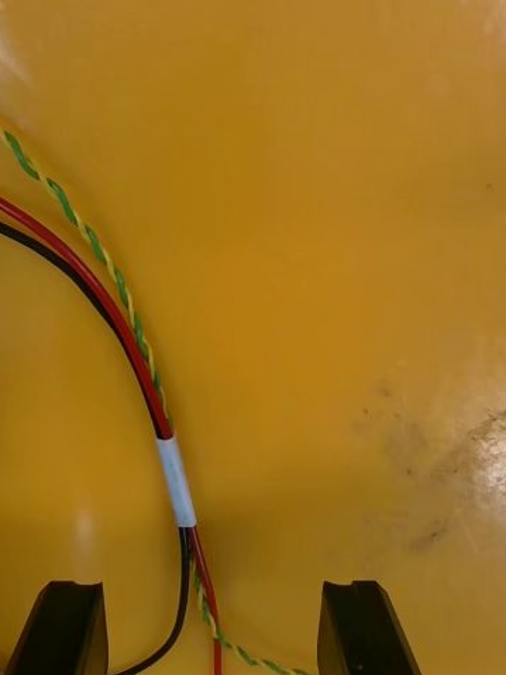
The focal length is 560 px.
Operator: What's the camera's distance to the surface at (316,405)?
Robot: 12.1 cm
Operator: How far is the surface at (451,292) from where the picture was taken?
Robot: 11.3 cm
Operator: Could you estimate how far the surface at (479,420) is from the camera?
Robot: 12.5 cm
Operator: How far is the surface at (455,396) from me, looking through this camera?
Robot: 12.2 cm
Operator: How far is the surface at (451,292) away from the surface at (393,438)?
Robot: 3.5 cm
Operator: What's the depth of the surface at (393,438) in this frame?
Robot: 12.6 cm
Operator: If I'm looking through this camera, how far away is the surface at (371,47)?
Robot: 9.5 cm
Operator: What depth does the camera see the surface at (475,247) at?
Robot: 11.0 cm
